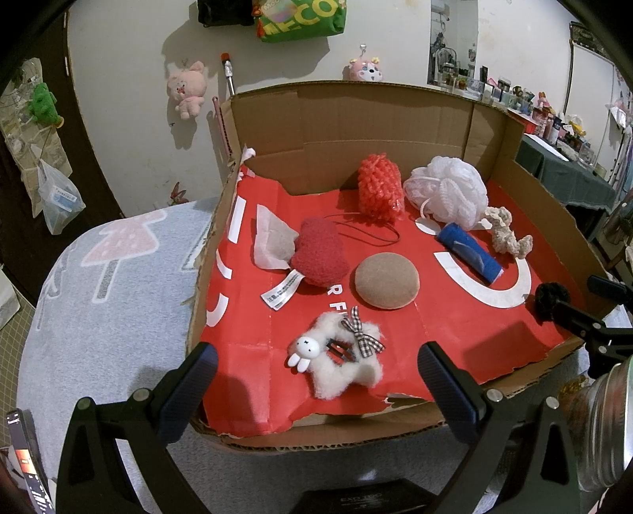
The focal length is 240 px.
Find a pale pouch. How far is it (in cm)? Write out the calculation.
Location: (271, 241)
Opposite edges: (255, 236), (294, 239)
Apparent span = sqrt((294 - 255)**2 + (239 - 236)**2) = 39 px
Real span ~ 3.3 cm
Distance = focal length * real span / apparent span = 240 * 3.3 / 39 = 20.3 cm
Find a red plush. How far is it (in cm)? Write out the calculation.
Location: (321, 257)
Opposite edges: (294, 245), (346, 258)
Apparent span = sqrt((346 - 294)**2 + (258 - 245)**2) = 54 px
Real span ~ 4.4 cm
Distance = focal length * real span / apparent span = 240 * 4.4 / 54 = 19.6 cm
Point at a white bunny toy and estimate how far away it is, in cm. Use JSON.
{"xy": [340, 358], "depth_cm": 15.0}
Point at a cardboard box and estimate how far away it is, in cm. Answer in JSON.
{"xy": [348, 118], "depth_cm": 22.0}
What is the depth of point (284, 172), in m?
0.263
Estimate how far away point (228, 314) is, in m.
0.154
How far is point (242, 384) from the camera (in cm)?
13.0
